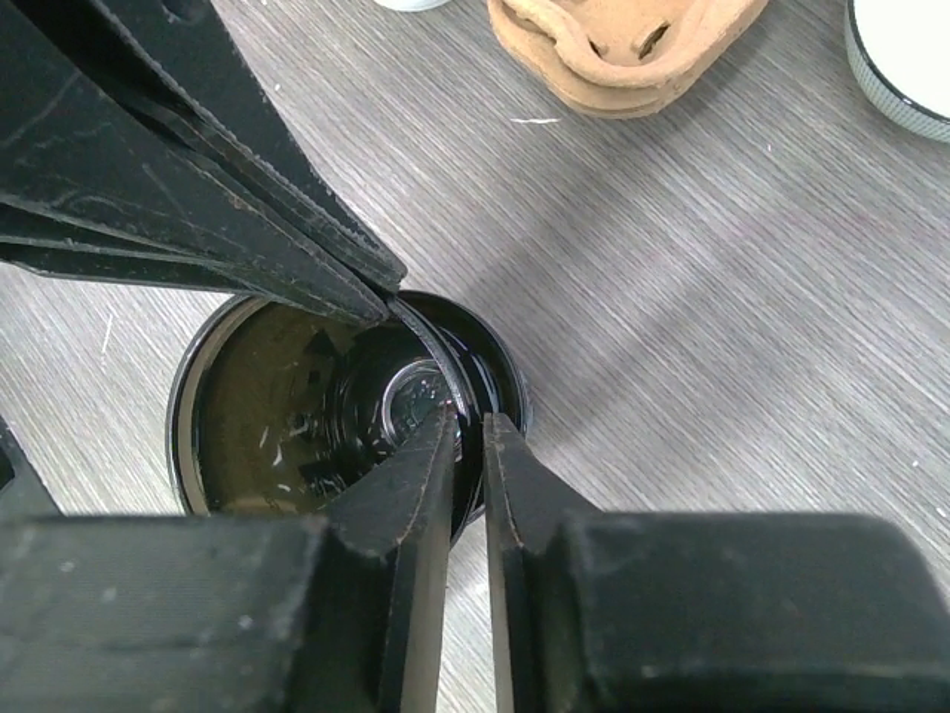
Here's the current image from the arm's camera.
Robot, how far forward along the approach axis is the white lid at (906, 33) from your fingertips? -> 5.5 inches
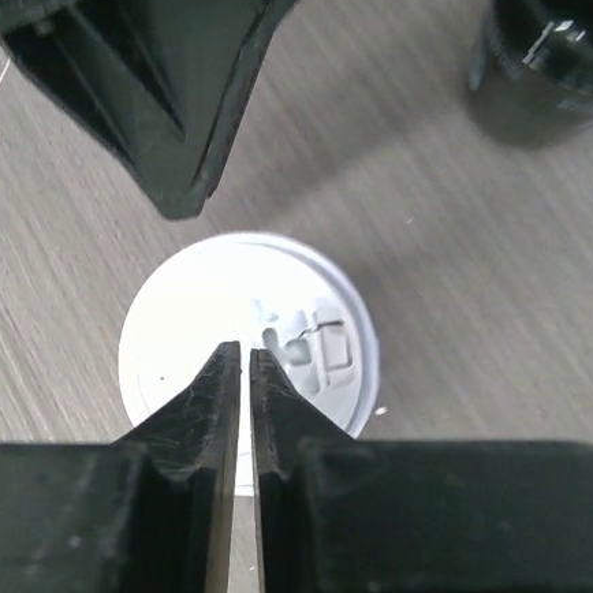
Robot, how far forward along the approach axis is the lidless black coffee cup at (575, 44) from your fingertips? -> 3.1 inches
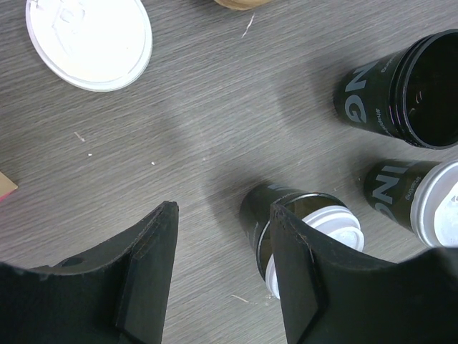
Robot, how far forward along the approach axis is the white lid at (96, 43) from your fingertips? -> 5.1 inches
